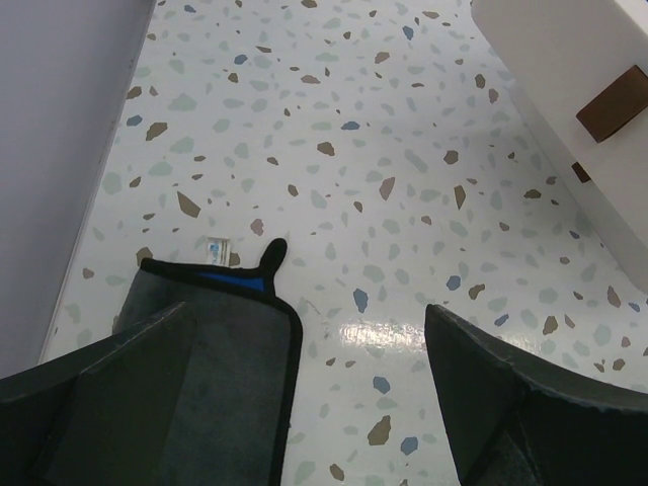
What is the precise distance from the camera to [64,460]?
74 millimetres

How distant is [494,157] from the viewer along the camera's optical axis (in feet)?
1.367

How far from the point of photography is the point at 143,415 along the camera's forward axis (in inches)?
4.16

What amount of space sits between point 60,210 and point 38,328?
105 mm

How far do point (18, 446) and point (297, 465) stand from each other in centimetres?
28.1

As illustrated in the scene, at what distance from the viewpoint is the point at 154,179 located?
0.377m

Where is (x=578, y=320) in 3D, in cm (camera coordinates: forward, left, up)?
(36.4, -23.1, -6.9)

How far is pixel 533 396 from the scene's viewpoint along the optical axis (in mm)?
72

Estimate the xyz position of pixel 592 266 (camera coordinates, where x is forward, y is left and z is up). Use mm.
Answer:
(383, -257, -20)

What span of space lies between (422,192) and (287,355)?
20.5 centimetres

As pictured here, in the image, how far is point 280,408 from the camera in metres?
0.315

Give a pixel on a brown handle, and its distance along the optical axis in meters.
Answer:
(616, 101), 0.201 meters

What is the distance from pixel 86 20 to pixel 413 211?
36.8 cm

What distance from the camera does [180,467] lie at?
0.293m

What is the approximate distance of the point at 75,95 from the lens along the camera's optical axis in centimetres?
36.7

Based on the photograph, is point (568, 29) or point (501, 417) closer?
point (501, 417)

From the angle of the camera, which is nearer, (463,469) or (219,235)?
(463,469)

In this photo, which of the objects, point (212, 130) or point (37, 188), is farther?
point (212, 130)
